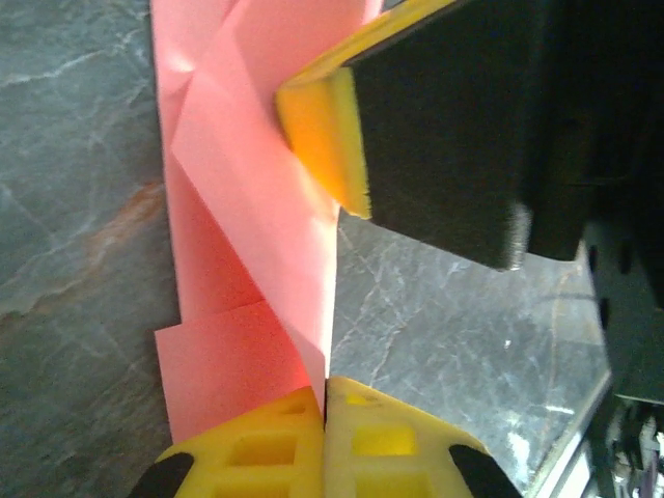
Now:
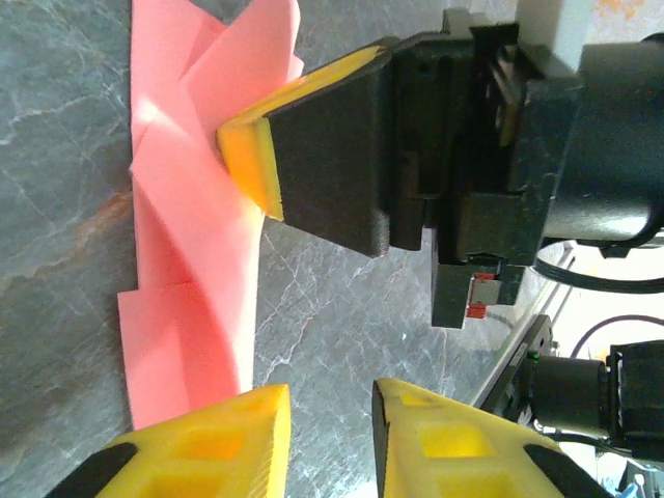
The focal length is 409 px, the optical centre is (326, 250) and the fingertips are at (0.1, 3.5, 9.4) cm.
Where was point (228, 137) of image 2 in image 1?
[292, 101]
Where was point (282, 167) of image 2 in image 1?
[371, 142]
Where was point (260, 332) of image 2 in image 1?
[337, 355]
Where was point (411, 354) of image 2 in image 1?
[515, 364]
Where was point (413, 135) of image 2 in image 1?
[589, 84]
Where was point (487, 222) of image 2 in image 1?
out of view
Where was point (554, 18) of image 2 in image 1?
out of view
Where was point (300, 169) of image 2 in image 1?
[398, 144]
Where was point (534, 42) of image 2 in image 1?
out of view
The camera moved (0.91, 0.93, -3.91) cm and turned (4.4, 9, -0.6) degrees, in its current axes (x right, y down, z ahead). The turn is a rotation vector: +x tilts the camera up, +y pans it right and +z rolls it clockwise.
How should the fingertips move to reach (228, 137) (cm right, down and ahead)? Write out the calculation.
Match in image 1: (292, 101)
Lens distortion: small
Corrected for the turn = (292, 101) rotated by (-4.4, -9, 0.6) degrees = (229, 132)
Shift in y = 132 - 137 = -5 px, too small to triangulate
Estimated depth ≈ 13.7 cm
Right of the camera = (x - centre x) * depth / focal length = (228 - 326) * 13.7 / 409 = -3.3 cm
Down from the camera = (y - centre y) * depth / focal length = (137 - 250) * 13.7 / 409 = -3.8 cm
From the fingertips = (right, down, depth) - fingertips = (-3.3, -3.8, 13.7) - (0.1, 3.5, 9.4) = (-3.4, -7.3, 4.3) cm
Would the fingertips close on that exact spot? no
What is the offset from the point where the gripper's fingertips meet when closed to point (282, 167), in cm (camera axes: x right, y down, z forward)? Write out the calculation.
Match in image 1: (371, 142)
Lens distortion: small
Corrected for the turn = (371, 142) rotated by (-4.4, -9, 0.6) degrees = (307, 176)
Shift in x = 307 - 282 = 25 px
Pixels from centre = 307 - 326 = -19 px
Depth = (focal length * move right - pixels from centre * move ahead) / shift = (409 * 0.91 - (-19) * (-3.91)) / 25 = (372.19 - 74.29) / 25 = 297.9 / 25 = 11.9 cm
Right of the camera = (x - centre x) * depth / focal length = (282 - 326) * 11.9 / 409 = -1.3 cm
Down from the camera = (y - centre y) * depth / focal length = (167 - 250) * 11.9 / 409 = -2.4 cm
From the fingertips = (right, down, depth) - fingertips = (-1.3, -2.4, 11.9) - (0.1, 3.5, 9.4) = (-1.4, -5.9, 2.5) cm
Would the fingertips close on that exact spot? no
